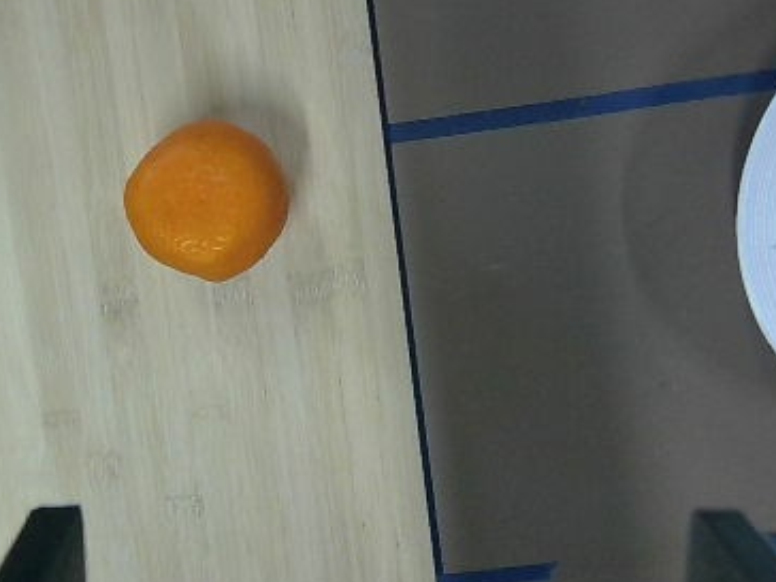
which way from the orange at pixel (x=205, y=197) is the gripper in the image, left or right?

right

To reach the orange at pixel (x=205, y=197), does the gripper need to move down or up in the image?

up

